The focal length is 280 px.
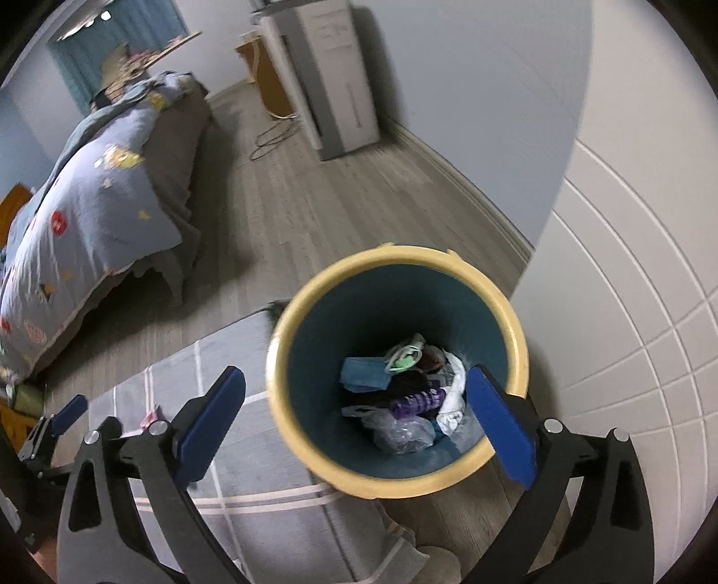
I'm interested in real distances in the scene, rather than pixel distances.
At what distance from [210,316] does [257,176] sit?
0.591 meters

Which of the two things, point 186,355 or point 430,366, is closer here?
point 186,355

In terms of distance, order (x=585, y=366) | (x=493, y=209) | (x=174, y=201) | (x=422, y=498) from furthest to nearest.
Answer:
(x=174, y=201)
(x=493, y=209)
(x=422, y=498)
(x=585, y=366)

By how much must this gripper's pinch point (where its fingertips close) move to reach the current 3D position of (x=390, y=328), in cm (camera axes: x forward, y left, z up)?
(28.9, -5.2, -1.6)

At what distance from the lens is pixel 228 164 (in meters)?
1.093

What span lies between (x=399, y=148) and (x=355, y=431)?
0.854 m

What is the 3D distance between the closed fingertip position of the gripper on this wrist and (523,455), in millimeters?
86

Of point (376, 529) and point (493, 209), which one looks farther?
point (493, 209)

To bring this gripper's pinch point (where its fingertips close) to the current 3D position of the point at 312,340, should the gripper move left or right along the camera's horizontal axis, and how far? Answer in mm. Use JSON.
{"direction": "left", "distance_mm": 53}

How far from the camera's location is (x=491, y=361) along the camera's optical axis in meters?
0.284

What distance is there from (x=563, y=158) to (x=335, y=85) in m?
0.689

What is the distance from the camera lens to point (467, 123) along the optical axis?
47.7 cm

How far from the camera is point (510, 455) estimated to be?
66mm

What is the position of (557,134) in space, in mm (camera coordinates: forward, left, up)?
(279, -303, 240)

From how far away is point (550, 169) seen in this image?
33.4 centimetres

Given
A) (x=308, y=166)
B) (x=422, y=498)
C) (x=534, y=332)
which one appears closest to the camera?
(x=534, y=332)

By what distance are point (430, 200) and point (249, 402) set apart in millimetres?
642

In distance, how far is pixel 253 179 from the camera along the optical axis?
0.953 m

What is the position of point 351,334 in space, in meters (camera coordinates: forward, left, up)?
(0.390, 0.007, -0.057)

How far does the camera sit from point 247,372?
31.0 cm

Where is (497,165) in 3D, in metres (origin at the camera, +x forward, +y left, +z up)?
(0.466, -0.291, 0.261)

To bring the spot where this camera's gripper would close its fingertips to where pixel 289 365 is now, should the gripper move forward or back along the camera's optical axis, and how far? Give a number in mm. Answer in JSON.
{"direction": "forward", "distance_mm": 154}

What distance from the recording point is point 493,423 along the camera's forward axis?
8.1 centimetres

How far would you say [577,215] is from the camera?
18.9 centimetres

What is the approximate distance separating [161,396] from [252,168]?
0.969 m

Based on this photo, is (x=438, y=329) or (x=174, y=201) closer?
(x=438, y=329)

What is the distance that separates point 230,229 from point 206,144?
3.355 feet
